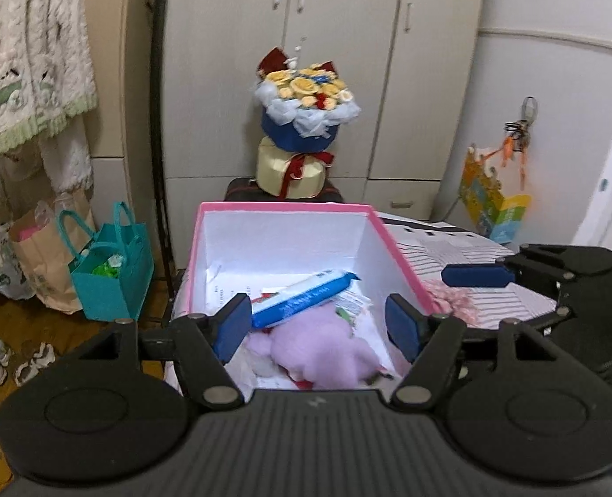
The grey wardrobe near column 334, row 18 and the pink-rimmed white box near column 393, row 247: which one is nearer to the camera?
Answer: the pink-rimmed white box
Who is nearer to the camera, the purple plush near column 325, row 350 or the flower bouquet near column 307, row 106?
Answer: the purple plush
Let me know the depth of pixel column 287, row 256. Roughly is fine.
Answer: 17 inches
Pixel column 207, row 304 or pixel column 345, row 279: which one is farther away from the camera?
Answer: pixel column 207, row 304
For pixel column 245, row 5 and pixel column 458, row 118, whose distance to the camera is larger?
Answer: pixel column 458, row 118
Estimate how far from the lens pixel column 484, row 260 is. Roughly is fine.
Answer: 21 inches
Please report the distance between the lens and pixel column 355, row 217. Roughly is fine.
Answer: 16 inches
